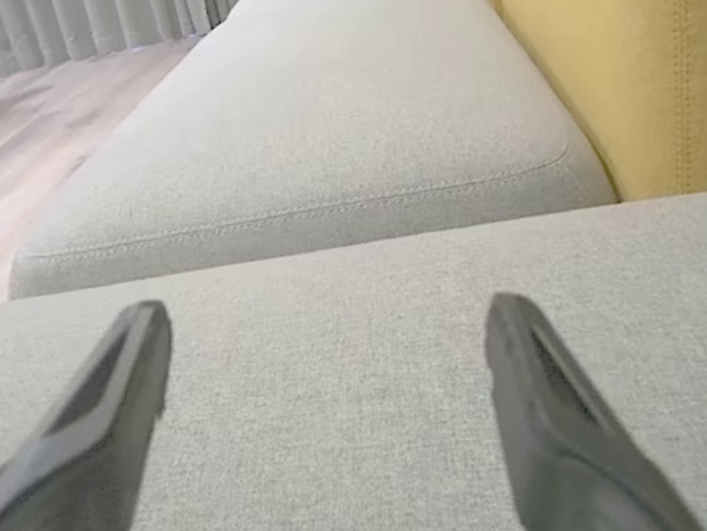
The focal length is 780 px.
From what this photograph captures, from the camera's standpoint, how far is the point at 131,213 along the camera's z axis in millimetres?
707

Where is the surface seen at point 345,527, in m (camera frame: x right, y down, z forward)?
(-0.003, 0.090, 0.270)

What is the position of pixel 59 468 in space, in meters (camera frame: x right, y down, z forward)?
(-0.030, 0.021, 0.078)

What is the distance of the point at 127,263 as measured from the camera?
68.0 centimetres

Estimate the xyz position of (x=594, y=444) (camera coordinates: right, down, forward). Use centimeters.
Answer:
(2.6, 1.9, 8.5)

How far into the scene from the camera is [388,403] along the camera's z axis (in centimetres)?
32.3

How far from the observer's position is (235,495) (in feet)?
0.96

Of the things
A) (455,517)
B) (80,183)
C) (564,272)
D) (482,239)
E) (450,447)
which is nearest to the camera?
(455,517)

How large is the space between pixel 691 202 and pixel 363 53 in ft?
1.94

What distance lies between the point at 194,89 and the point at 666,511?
984 millimetres

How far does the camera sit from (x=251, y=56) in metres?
1.09

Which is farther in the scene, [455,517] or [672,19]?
[672,19]

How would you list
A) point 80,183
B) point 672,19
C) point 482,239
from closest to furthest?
point 482,239 → point 672,19 → point 80,183

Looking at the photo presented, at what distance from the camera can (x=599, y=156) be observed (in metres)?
0.73

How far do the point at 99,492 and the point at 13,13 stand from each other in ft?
14.07

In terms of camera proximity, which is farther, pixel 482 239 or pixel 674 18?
pixel 674 18

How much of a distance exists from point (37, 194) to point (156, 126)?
128.7cm

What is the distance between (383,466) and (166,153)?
565 millimetres

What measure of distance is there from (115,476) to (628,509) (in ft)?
0.17

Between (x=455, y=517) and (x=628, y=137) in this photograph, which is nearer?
(x=455, y=517)

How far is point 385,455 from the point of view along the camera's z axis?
0.30 metres

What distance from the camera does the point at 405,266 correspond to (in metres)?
0.44

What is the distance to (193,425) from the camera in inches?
13.27
